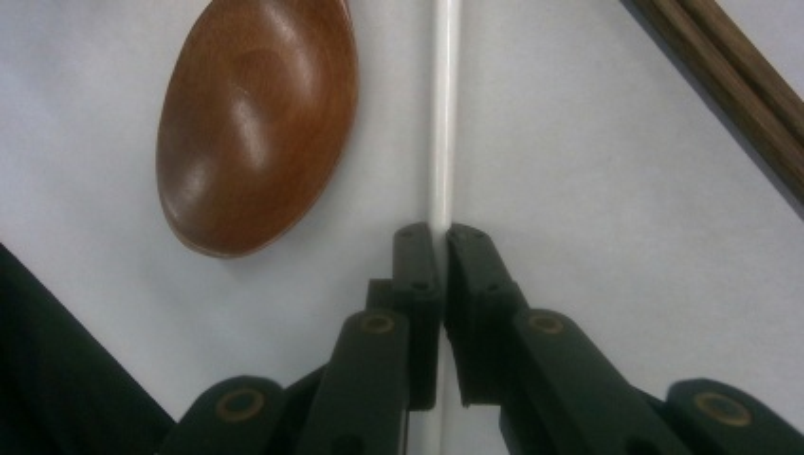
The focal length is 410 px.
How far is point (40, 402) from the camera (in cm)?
17.1
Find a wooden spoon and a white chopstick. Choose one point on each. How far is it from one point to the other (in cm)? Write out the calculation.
Wooden spoon: at (256, 122), depth: about 8.8 cm
White chopstick: at (442, 114), depth: about 10.2 cm
Gap across the image: about 4.1 cm
Depth gap = 10.2 - 8.8 = 1.4 cm
Distance = sqrt(gap across the image^2 + depth gap^2) = sqrt(4.1^2 + 1.4^2) = 4.3 cm
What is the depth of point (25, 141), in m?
0.109
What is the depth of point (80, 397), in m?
0.178
